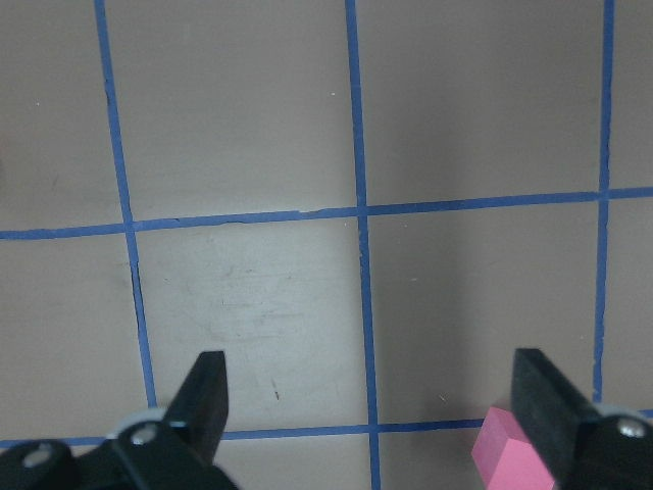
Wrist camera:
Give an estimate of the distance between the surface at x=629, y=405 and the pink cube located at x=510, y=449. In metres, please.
Best guess: 0.163 m.
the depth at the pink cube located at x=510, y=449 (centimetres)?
44.8 cm, roughly.
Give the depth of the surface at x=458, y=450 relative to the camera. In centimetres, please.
About 52.2 cm.
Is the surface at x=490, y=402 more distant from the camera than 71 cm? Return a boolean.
false
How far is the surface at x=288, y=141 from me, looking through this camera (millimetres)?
Its depth is about 469 mm.
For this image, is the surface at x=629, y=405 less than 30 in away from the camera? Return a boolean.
true
